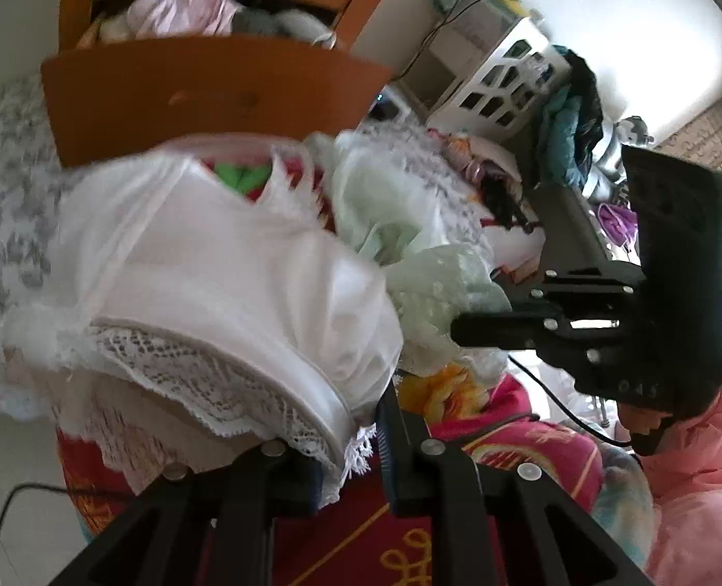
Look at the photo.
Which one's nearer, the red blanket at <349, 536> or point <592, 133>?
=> The nearer one is the red blanket at <349, 536>.
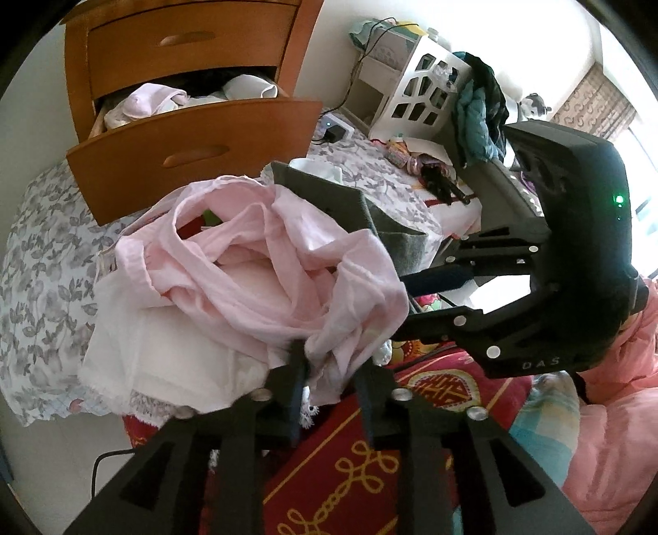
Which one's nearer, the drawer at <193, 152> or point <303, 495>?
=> The nearer one is point <303, 495>.
